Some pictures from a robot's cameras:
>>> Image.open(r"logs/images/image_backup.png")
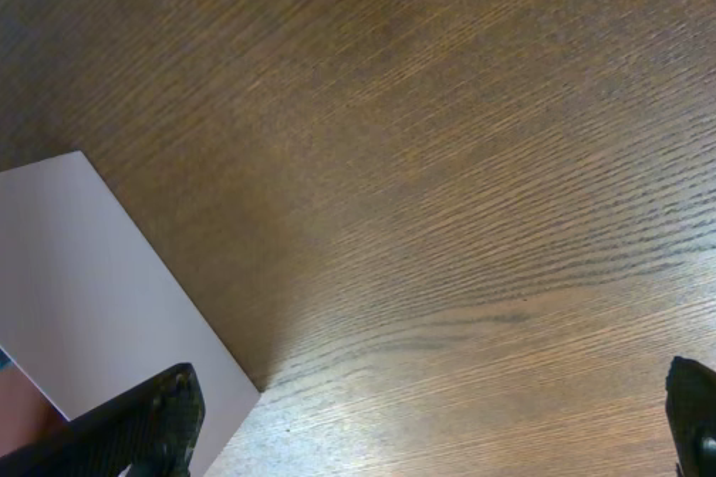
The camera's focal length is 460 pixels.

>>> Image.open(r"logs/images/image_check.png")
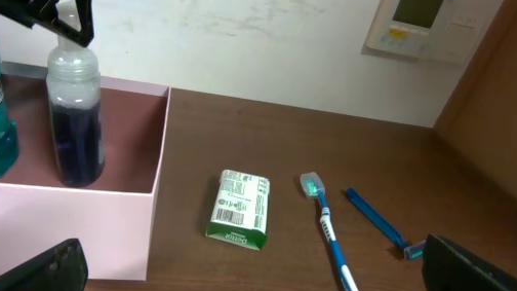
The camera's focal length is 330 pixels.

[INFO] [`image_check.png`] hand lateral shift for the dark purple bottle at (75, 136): 16.1 centimeters to the left
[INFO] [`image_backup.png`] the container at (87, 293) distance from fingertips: 22.7 centimeters
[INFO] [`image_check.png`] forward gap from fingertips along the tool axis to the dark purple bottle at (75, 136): 21.0 centimeters
